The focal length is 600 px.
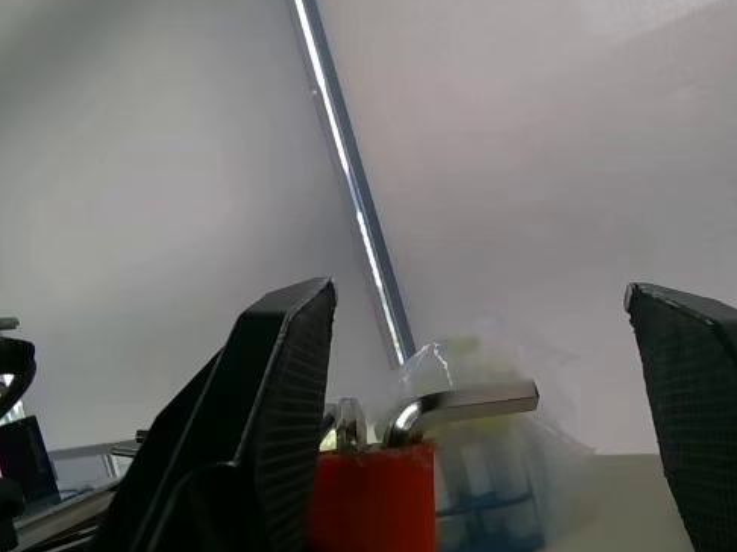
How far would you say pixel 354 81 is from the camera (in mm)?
810

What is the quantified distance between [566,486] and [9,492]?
0.481 meters

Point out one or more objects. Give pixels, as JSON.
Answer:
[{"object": "holder", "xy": [373, 523]}]

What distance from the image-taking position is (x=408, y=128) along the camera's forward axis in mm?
782

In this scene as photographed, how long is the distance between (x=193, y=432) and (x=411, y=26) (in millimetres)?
769

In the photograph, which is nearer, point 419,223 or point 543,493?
point 543,493

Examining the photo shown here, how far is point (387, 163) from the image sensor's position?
80.8cm

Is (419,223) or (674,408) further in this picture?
(419,223)

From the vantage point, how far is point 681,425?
0.081m

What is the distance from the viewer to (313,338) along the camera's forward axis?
0.086 metres

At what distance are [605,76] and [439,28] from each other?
21.7cm

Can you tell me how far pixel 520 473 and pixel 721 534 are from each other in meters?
0.465

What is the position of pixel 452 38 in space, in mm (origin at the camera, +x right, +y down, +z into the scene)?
(104, -292, 728)

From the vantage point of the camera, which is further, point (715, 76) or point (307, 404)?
point (715, 76)

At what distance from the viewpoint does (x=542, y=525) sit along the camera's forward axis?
49.1 cm

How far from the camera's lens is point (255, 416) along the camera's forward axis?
2.53 inches

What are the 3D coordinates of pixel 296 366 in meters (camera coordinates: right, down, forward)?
(-0.009, 0.011, 0.077)

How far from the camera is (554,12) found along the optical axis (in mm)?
652
